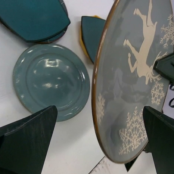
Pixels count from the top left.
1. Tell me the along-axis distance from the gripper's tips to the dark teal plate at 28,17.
11.4in.
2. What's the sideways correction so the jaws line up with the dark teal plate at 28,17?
Left: 7.4in.
